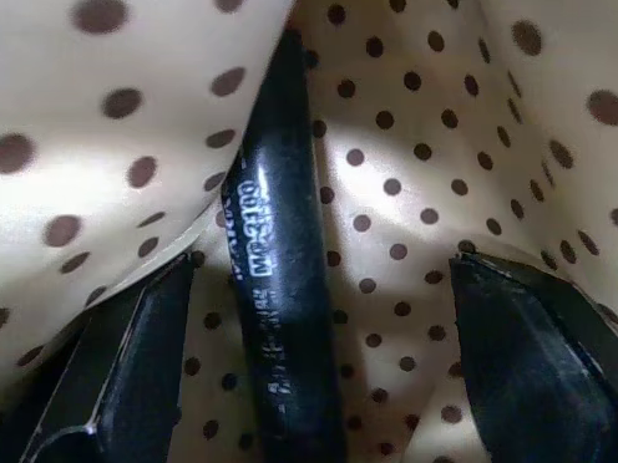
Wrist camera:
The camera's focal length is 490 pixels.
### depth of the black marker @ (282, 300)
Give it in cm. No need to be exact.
about 9 cm

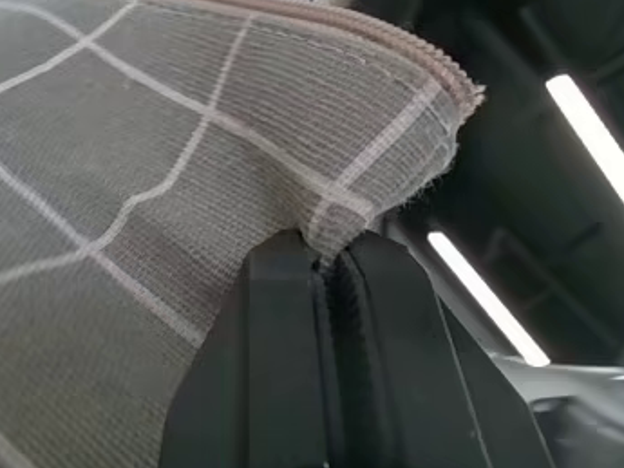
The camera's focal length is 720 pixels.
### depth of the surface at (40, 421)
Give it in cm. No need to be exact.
about 9 cm

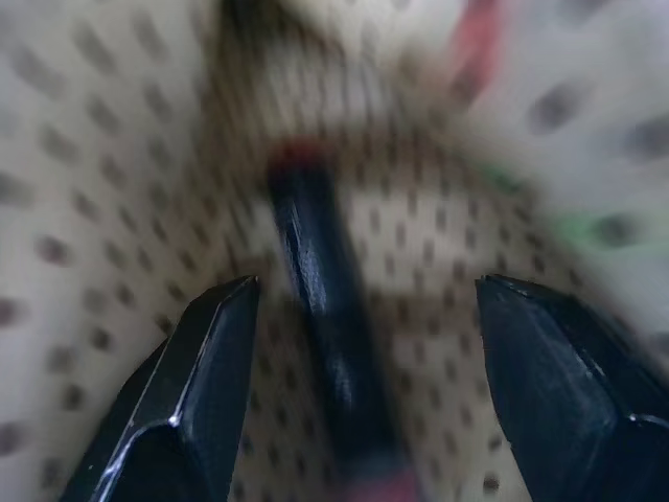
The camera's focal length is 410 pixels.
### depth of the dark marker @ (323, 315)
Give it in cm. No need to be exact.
about 11 cm

